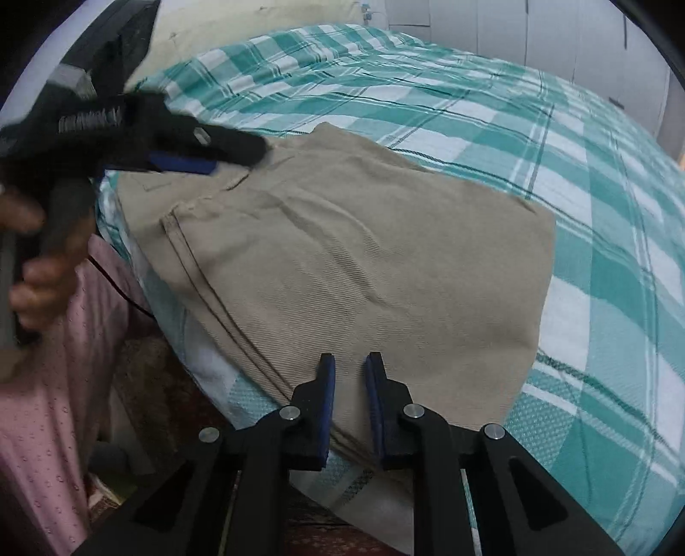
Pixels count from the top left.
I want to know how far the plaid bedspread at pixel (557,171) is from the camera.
21.2 cm
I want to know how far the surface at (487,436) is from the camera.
6.2 cm
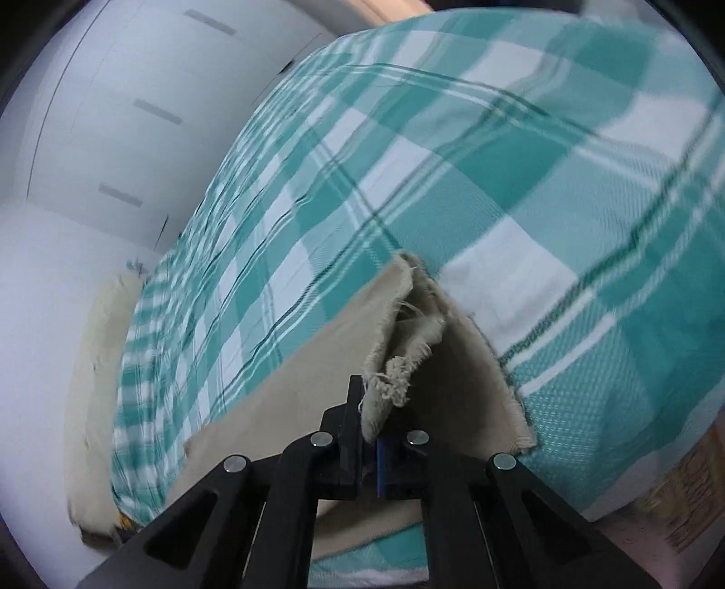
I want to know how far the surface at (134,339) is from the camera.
100.0 cm
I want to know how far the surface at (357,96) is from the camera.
35.3 cm
